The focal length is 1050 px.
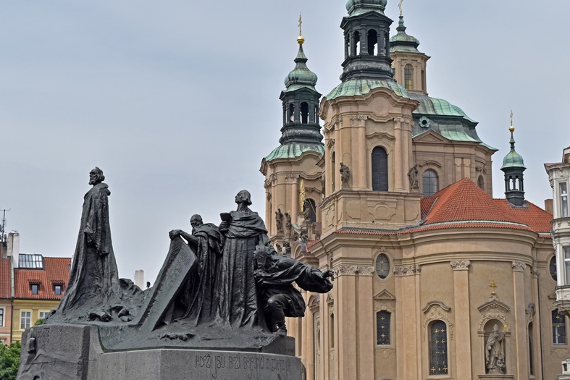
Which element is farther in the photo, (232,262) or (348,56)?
(348,56)

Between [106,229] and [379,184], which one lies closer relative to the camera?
[106,229]

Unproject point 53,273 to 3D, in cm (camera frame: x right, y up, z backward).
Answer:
(-1543, -554, -7009)

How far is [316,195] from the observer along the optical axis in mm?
75807

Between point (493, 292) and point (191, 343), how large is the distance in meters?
43.6

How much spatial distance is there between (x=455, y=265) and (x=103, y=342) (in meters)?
43.1

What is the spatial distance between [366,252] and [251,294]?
138 feet

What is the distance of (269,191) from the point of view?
79381 millimetres

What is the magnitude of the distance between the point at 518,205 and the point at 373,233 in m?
24.9

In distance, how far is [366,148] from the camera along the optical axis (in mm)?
59503

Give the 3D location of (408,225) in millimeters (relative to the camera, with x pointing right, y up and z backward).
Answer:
(6968, -1996, -59141)

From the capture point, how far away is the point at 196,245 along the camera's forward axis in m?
16.2

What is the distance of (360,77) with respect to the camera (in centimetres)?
6161

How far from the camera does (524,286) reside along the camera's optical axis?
2279 inches

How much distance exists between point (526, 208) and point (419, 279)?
63.0ft

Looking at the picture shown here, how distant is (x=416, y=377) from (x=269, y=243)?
41.5 metres

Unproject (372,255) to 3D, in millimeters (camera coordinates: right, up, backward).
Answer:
(4839, -3599, -58063)

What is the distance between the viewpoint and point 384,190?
59730mm

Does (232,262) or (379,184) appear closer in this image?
(232,262)

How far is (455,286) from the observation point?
2214 inches

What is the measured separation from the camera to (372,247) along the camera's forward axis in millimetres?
58092
